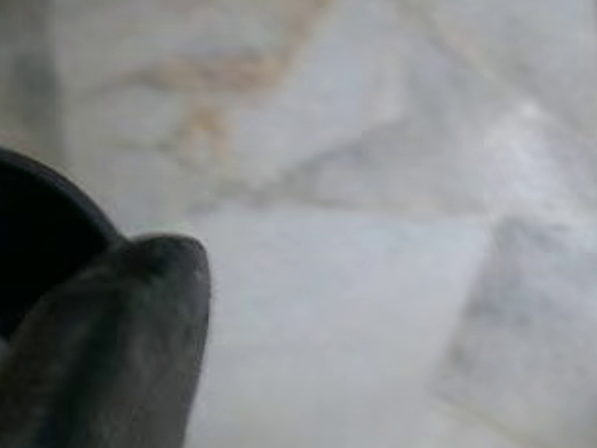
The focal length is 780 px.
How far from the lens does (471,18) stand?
0.858 metres

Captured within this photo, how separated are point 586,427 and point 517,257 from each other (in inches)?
7.01

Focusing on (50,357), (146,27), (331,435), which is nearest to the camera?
(50,357)

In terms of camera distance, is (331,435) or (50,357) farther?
(331,435)

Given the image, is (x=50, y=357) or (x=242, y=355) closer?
(x=50, y=357)

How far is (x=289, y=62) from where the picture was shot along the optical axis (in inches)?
33.50

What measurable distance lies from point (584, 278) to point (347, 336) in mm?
251

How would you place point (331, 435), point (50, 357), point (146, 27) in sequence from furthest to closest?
point (146, 27)
point (331, 435)
point (50, 357)

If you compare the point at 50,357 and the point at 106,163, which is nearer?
the point at 50,357

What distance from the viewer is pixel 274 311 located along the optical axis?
0.767 m

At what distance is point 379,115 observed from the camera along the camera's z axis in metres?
0.830

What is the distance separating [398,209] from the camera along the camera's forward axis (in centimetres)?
79.6

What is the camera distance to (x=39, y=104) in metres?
0.852

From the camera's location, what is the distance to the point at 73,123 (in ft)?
2.772

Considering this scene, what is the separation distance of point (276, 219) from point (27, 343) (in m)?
0.728

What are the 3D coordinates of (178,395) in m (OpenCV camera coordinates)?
(-0.013, 0.019, 0.088)

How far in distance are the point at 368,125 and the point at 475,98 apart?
123 millimetres

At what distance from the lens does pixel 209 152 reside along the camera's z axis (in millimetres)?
826

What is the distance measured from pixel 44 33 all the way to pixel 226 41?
0.200m

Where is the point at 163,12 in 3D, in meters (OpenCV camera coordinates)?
(-0.150, -0.236, 0.872)

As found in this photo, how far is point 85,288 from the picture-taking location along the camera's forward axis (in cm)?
7.9

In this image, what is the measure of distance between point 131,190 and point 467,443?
424 mm

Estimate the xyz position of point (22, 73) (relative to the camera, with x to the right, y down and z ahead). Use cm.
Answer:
(-30.0, -16.4, 86.1)
